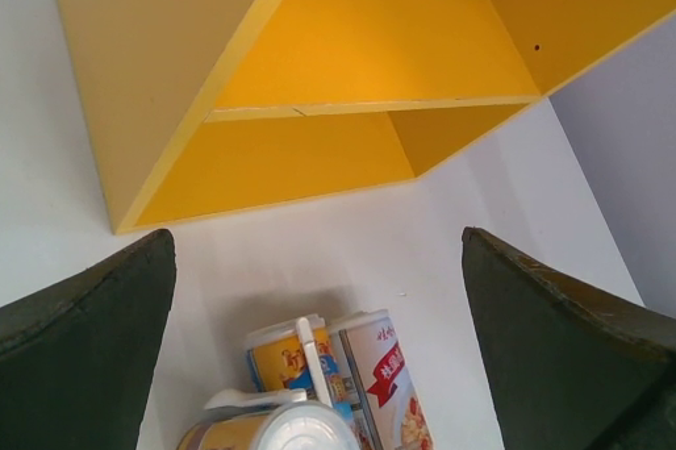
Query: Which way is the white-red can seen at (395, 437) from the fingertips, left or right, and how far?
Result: right: 5.5 cm
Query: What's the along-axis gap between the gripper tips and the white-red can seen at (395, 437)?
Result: 1.5 cm
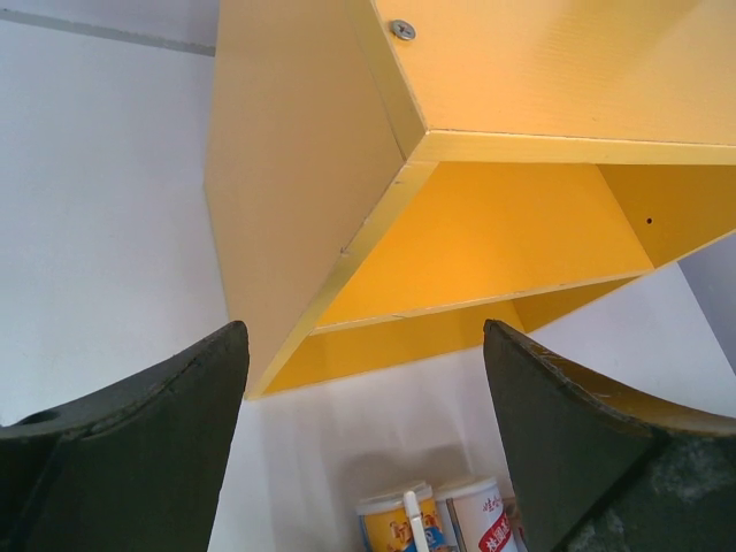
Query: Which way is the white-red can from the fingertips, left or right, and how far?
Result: right: 8.8 cm
